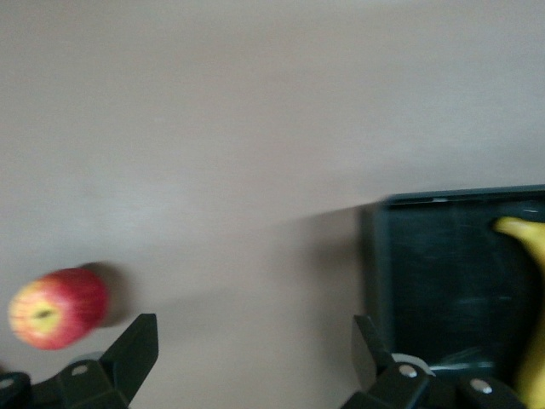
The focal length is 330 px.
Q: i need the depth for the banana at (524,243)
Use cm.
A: Approximately 32.6 centimeters.
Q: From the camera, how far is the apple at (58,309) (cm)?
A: 29.0 centimeters.
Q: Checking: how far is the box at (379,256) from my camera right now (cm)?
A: I'd say 34.5 centimeters.
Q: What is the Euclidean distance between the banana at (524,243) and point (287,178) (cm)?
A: Looks like 24.5 centimeters.
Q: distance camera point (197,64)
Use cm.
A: Maybe 34.3 centimeters.
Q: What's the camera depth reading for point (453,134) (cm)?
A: The depth is 34.2 centimeters.
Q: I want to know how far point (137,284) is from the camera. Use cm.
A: 34.9 centimeters or so.
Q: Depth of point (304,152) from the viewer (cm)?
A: The depth is 34.4 centimeters.
